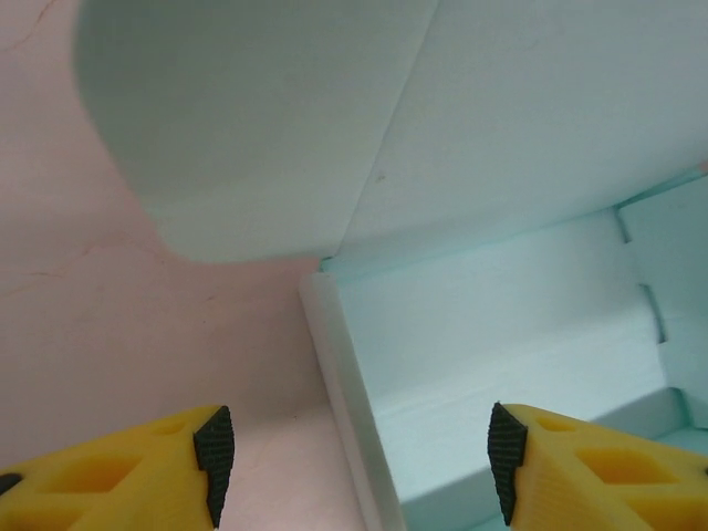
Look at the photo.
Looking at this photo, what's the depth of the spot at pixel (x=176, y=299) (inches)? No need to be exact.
6 inches
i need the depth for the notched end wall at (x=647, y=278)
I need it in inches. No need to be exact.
8 inches
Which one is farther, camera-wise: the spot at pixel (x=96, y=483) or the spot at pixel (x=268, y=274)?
the spot at pixel (x=268, y=274)
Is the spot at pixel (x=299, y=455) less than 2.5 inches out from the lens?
no
